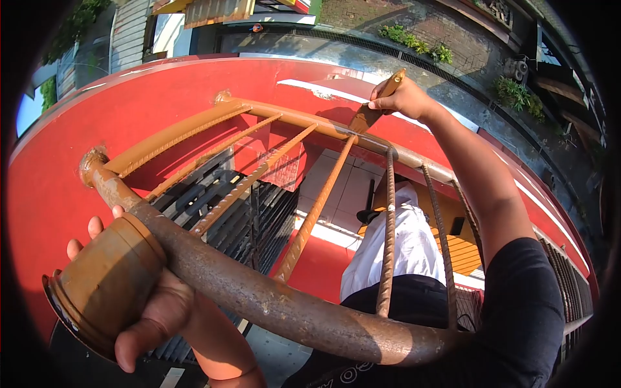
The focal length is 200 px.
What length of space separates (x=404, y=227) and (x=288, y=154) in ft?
1.466

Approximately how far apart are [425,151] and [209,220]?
562 mm

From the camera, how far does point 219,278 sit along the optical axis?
0.138 meters

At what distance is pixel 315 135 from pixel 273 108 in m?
0.165

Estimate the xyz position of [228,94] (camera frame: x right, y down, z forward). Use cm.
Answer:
(-26.4, -32.7, 53.1)

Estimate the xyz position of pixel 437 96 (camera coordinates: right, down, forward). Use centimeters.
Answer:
(312.9, -252.8, 376.4)

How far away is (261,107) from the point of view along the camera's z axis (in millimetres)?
501

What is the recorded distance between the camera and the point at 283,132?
2.066 ft

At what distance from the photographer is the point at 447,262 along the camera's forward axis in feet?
0.691

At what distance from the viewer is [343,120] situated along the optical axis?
535mm

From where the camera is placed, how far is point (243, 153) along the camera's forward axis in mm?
723

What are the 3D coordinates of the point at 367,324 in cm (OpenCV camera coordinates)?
(4.4, 10.1, 13.1)

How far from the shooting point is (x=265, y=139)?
2.541 feet

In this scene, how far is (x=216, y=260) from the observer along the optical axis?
0.148 metres

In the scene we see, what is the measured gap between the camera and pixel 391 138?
1.729 feet
